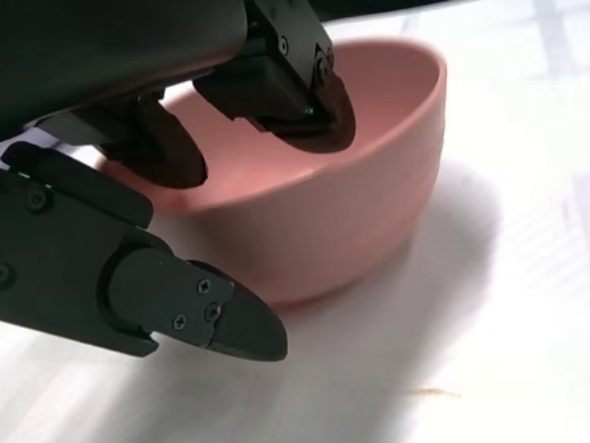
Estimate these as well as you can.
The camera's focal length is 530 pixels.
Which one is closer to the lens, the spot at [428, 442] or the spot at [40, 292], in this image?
The spot at [40, 292] is closer to the camera.
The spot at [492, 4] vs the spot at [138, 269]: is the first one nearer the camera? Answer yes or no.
no
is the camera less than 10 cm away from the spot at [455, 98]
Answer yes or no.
no
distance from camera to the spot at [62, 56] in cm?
Roughly 6.2 cm.
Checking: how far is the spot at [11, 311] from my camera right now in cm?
The depth is 7.9 cm.
